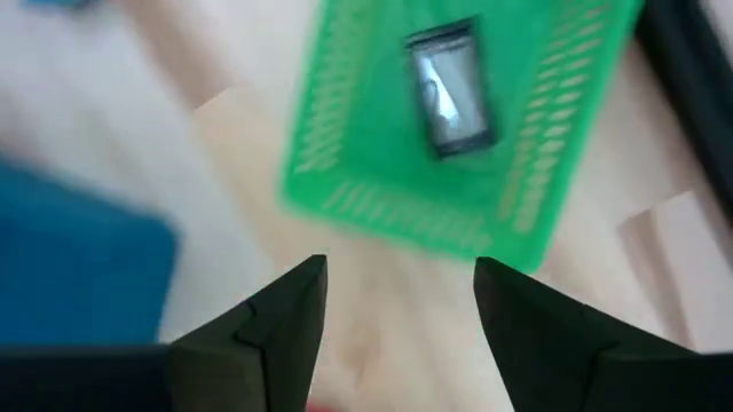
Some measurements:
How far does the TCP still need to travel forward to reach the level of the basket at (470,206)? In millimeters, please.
91 mm
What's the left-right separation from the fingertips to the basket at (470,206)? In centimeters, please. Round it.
Right: 4 cm
